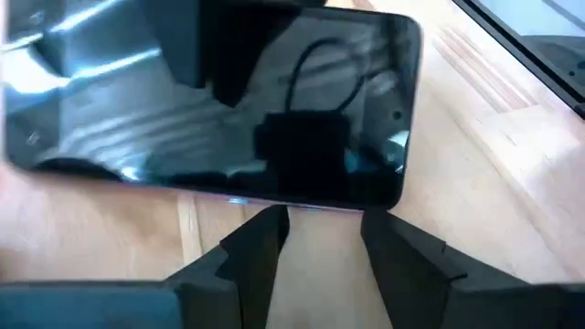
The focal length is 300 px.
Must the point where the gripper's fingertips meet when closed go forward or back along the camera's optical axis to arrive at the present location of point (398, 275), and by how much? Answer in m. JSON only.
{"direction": "back", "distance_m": 0.031}

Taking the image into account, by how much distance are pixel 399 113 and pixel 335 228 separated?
0.05 meters

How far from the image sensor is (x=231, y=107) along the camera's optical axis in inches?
4.12

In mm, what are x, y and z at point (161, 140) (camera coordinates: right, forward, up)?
(-48, 107, 10)

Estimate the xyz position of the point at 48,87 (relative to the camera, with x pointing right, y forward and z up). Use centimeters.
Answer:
(-9.1, 10.9, 3.0)

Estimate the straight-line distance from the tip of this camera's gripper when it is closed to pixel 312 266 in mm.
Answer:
17

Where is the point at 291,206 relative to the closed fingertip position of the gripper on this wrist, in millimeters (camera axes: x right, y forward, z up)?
(-12, 4, 4)

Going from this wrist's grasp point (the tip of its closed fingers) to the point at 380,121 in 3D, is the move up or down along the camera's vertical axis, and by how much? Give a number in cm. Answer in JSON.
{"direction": "up", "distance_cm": 3.5}

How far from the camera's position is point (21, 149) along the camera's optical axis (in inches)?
4.33

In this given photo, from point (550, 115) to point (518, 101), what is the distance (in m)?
0.02

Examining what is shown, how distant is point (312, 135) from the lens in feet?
0.34

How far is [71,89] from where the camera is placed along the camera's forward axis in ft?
0.35

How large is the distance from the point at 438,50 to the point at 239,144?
0.14 m

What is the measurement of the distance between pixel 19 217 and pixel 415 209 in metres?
0.14

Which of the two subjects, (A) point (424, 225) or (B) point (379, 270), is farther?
(A) point (424, 225)

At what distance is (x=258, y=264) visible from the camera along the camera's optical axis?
7.2 cm

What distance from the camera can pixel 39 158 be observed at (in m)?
0.11

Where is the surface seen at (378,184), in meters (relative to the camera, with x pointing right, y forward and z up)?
(0.030, 0.105, -0.006)

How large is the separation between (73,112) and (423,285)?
0.417ft

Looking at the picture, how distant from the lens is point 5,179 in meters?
0.11

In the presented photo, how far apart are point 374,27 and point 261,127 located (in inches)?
2.00

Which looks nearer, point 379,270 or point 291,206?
point 379,270

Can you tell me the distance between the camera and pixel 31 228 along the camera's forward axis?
0.10 meters

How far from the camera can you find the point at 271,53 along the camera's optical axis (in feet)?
0.33
